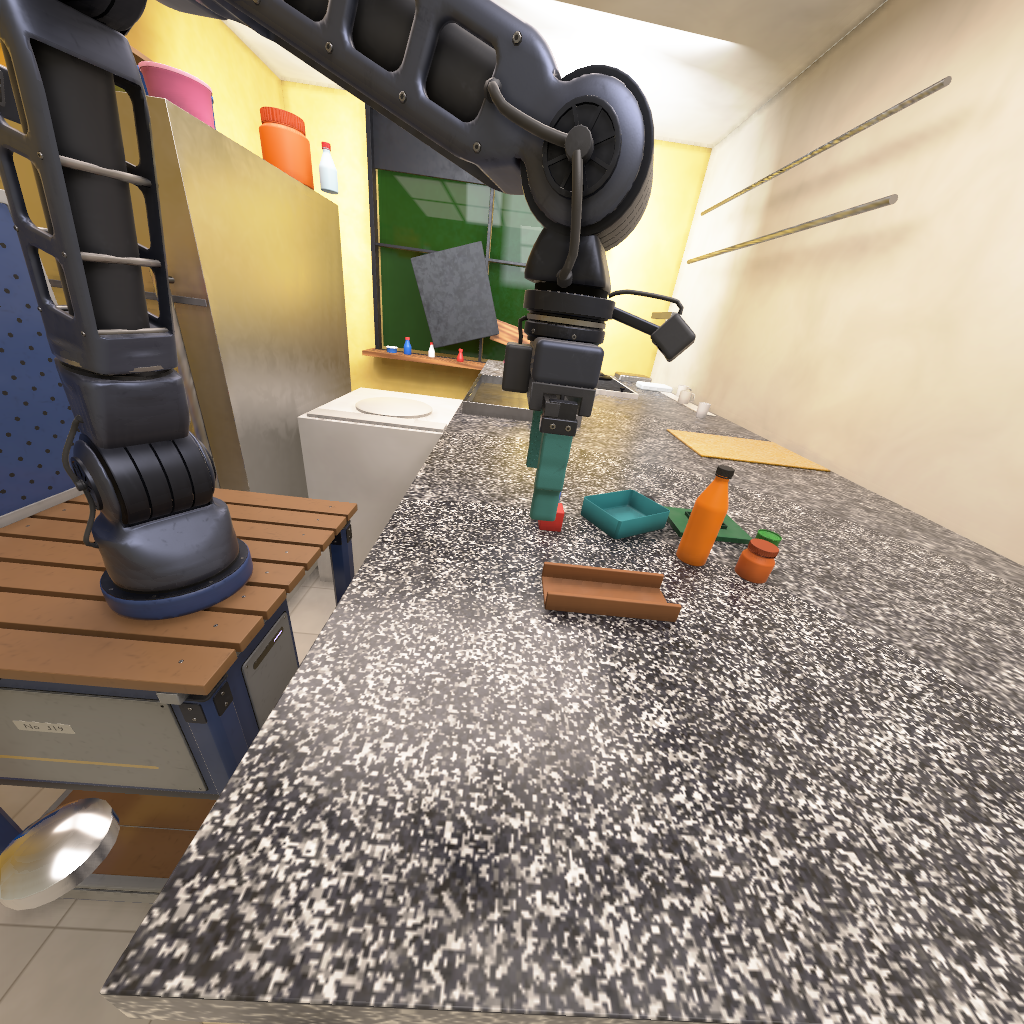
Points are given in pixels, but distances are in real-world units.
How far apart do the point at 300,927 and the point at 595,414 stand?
6.672ft

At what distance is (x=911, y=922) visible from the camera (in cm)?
32.6

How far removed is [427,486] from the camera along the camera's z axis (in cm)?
98.7

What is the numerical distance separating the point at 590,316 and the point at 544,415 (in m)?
0.081

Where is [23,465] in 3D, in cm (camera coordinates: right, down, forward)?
(-99.2, -9.4, 77.4)

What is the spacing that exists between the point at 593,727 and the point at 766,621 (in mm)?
411

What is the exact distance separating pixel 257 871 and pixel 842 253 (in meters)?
2.633

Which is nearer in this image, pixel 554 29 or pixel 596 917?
pixel 596 917

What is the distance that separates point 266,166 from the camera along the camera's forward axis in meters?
1.333

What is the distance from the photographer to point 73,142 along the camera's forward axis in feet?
1.175

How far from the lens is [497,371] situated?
307.6cm

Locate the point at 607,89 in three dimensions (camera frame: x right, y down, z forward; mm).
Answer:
(53, -235, 212)

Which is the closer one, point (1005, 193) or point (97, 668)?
point (97, 668)

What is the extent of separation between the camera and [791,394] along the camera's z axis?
75.86 inches

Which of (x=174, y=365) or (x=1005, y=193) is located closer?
(x=174, y=365)

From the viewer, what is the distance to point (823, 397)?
1.730m

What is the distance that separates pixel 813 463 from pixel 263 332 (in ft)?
7.431

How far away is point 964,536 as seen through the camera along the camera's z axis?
1.159m

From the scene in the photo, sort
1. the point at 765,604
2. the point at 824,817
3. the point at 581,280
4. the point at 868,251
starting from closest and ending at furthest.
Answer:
the point at 581,280 → the point at 824,817 → the point at 765,604 → the point at 868,251

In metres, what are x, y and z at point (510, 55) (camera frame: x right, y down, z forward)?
(-0.001, -0.264, 0.220)

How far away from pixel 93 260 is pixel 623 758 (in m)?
0.782

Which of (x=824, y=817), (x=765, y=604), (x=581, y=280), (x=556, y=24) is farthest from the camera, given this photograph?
(x=556, y=24)

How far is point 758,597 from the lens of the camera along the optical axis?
723mm
